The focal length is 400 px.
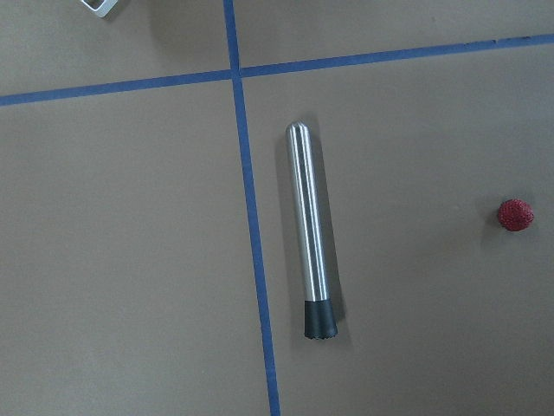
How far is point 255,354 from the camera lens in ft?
1.322

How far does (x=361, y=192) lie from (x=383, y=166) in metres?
0.035

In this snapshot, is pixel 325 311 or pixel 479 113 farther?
pixel 479 113

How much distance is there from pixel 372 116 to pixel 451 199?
116 mm

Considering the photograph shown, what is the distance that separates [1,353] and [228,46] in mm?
384

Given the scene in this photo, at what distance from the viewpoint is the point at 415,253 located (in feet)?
1.331

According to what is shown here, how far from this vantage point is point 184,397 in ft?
1.319

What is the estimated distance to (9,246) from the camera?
0.403m

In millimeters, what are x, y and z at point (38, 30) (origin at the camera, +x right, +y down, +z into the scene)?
(-243, -182, 407)

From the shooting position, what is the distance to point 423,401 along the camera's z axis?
0.403m

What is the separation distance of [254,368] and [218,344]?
0.143ft

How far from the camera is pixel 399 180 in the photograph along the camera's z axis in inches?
16.02

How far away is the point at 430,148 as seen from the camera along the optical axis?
0.408m

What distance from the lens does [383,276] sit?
40.5 cm

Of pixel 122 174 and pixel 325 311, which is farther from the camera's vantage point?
pixel 122 174

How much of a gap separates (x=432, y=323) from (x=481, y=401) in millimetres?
93

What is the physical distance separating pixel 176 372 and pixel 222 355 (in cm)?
4.9

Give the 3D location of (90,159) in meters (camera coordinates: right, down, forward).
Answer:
(-0.188, -0.052, 0.405)

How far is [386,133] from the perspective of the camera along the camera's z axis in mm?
408

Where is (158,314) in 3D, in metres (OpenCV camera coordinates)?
(-0.119, 0.104, 0.403)
